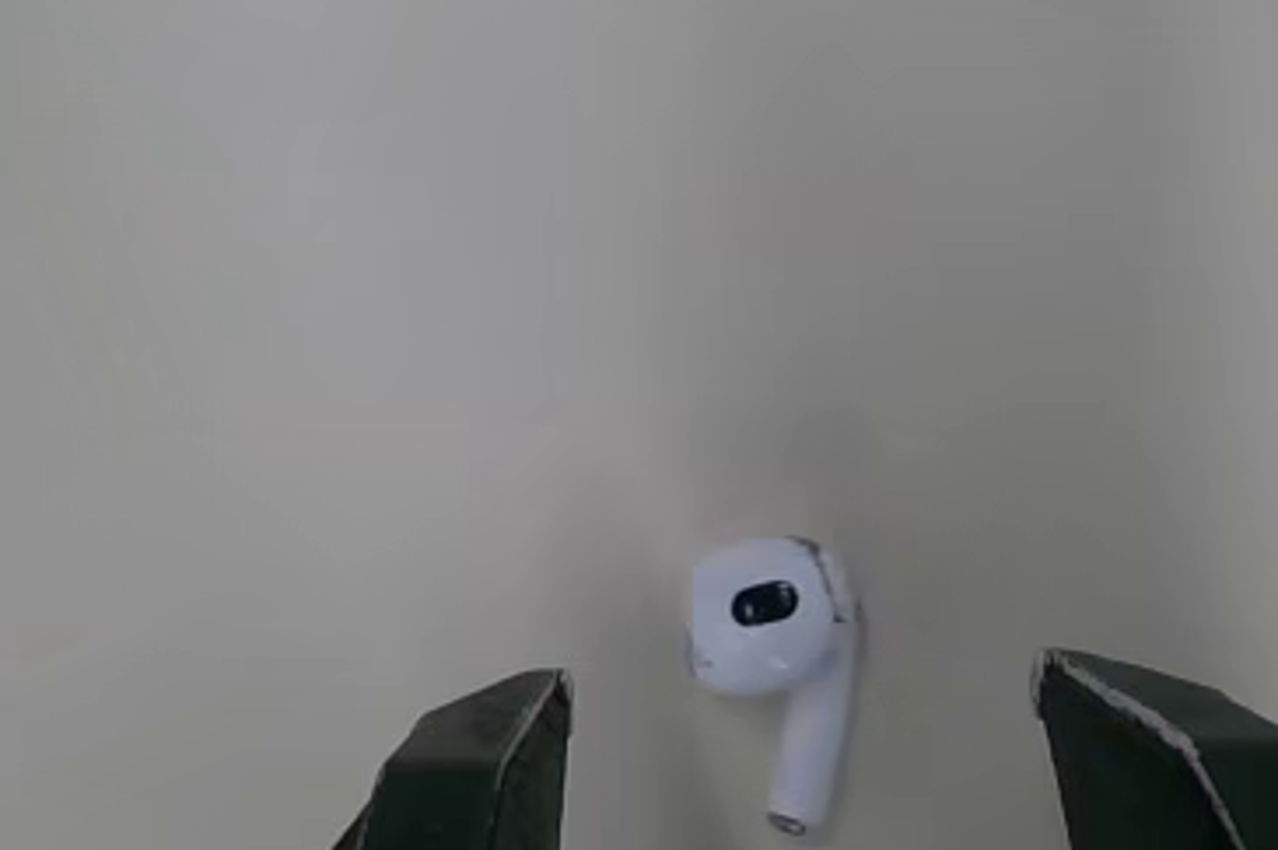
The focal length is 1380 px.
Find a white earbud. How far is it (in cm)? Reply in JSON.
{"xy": [775, 603], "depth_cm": 12.6}
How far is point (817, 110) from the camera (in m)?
0.12
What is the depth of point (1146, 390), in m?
0.13
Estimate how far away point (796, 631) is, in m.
0.12
